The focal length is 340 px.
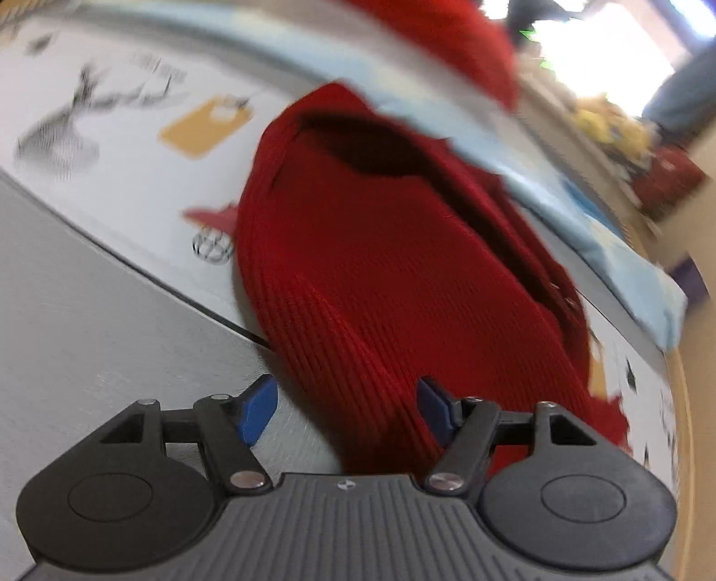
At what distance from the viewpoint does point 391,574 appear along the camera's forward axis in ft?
0.12

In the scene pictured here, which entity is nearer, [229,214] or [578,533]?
[578,533]

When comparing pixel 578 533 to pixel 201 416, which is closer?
pixel 578 533

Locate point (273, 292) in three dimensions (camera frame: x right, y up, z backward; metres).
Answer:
(-0.054, -0.001, -0.212)

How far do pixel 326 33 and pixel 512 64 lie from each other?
0.39 meters

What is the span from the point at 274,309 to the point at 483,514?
0.587 ft

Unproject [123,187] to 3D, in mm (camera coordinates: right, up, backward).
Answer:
(-201, 91, -230)

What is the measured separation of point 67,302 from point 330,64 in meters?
0.53

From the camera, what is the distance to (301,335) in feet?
0.66

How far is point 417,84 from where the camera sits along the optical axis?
0.57 m

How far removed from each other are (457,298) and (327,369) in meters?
0.14

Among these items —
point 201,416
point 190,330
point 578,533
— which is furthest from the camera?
point 190,330

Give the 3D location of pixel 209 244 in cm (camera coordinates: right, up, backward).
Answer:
(-11.6, 3.7, -24.6)

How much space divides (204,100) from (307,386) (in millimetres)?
347

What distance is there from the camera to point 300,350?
19.9 centimetres

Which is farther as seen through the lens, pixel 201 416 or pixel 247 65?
pixel 247 65

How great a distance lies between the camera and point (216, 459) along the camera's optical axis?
0.06 metres

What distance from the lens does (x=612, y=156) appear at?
1019 mm

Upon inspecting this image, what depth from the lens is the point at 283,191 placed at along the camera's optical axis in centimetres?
28.6

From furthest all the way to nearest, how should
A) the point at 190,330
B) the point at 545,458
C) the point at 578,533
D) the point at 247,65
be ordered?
the point at 247,65, the point at 190,330, the point at 545,458, the point at 578,533

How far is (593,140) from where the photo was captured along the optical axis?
94.6cm

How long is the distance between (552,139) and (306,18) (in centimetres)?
96.4

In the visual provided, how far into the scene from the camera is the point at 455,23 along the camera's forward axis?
1.527 feet
